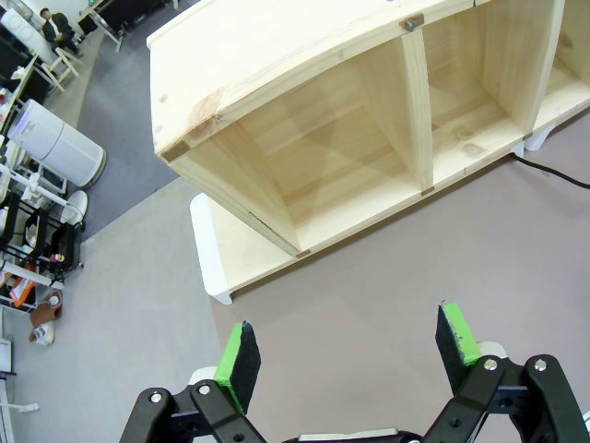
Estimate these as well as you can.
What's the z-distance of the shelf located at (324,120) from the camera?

49.8 cm

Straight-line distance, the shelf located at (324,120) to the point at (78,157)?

222.1 cm

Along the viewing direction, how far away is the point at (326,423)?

41.5 cm

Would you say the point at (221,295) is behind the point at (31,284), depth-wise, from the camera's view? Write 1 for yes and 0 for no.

0

